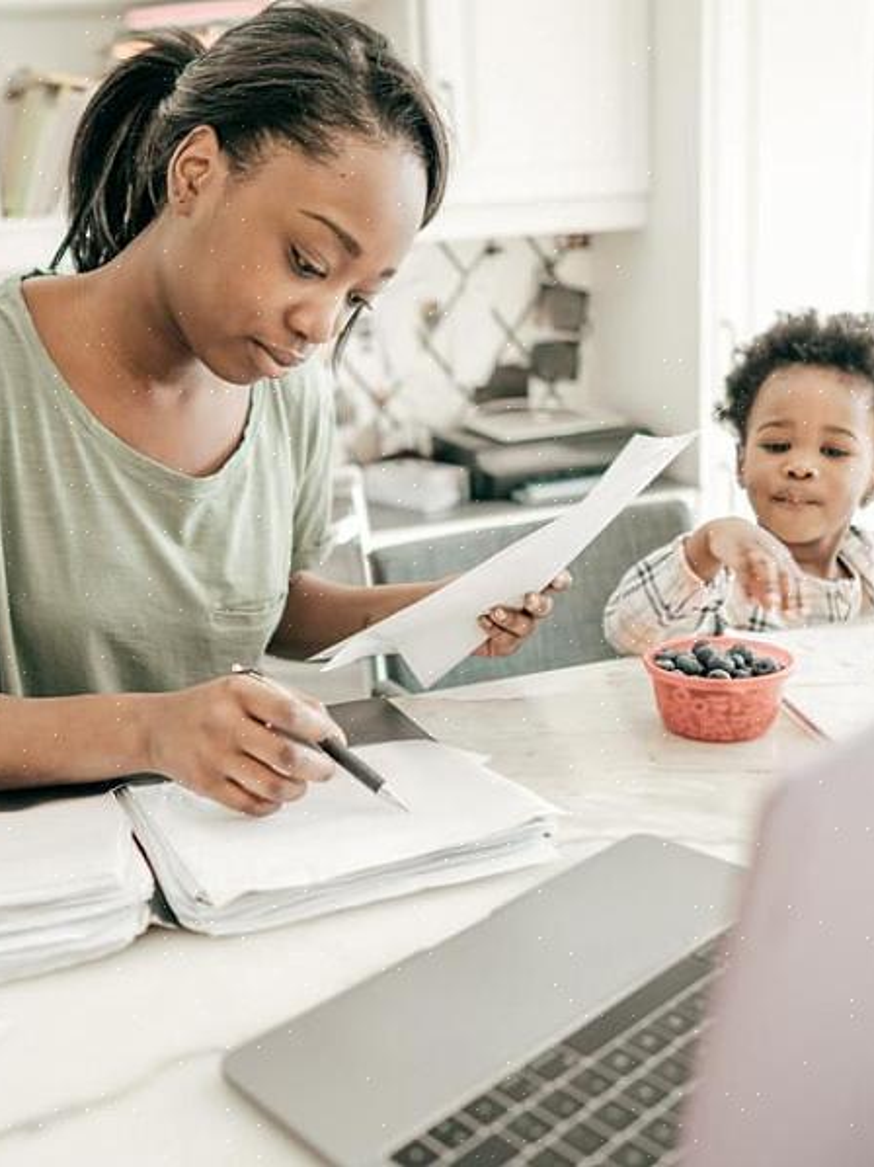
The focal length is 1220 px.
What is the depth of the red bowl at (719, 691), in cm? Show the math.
Edges: (642, 663), (792, 663)
Actual size ~ 12.1 cm
Apparent size = 792 - 642 = 150 px
Depth = focal length * actual size / apparent size = 1220 * 12.1 / 150 = 98.4 cm
